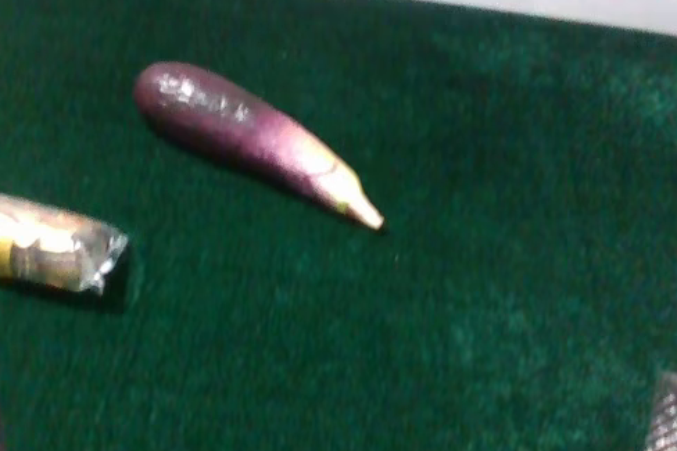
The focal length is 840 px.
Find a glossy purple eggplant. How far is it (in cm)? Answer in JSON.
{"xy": [192, 106], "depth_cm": 49.9}
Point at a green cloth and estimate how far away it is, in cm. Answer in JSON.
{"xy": [298, 383], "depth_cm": 42.5}
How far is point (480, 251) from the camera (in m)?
0.50
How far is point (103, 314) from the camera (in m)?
0.44
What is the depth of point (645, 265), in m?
0.51
